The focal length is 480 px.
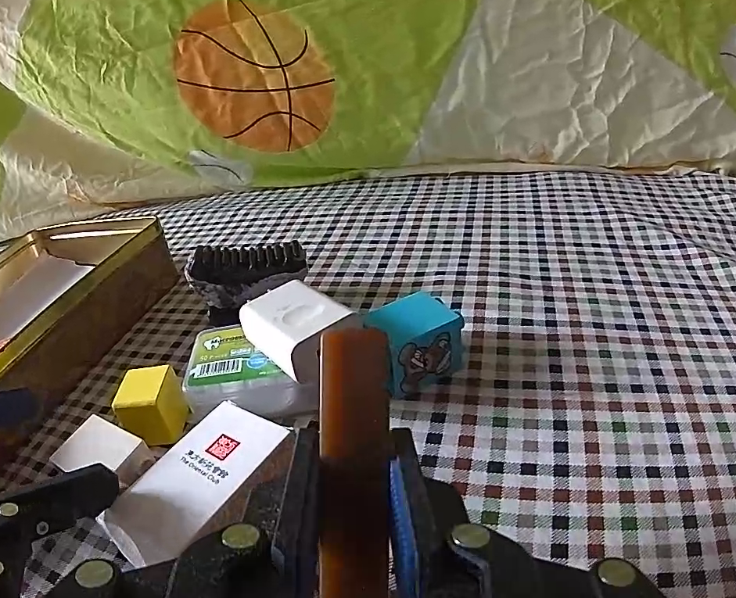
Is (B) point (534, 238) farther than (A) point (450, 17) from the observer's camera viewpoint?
No

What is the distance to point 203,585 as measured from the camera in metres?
0.06

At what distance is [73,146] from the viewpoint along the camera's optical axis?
1.560ft

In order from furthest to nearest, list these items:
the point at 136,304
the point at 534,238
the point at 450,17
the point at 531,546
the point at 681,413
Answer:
the point at 450,17 → the point at 534,238 → the point at 136,304 → the point at 681,413 → the point at 531,546

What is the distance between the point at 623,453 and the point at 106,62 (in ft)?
1.75

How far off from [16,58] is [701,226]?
0.71 meters

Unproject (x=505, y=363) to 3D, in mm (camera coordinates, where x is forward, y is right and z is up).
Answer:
(230, 68, -31)

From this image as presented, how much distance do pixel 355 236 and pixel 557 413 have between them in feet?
0.74

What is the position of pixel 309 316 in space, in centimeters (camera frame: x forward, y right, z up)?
(20.3, -2.5, -0.7)

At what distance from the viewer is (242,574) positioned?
0.07 metres

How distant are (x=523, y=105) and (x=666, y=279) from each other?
0.692ft

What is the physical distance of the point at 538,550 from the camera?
14.3cm

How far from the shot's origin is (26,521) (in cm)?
10.9

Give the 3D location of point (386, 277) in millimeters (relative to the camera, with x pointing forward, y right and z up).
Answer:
(314, 12, 14)

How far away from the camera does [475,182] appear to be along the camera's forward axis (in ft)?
1.44

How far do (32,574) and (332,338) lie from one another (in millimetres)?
174

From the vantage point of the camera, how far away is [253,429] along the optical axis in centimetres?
17.7

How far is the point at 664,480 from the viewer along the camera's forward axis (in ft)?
0.51

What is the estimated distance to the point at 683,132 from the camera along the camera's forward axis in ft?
1.23

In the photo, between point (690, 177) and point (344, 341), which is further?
point (690, 177)

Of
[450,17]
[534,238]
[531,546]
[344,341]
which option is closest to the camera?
[344,341]

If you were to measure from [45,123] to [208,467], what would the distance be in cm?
52.3

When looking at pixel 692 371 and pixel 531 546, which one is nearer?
pixel 531 546
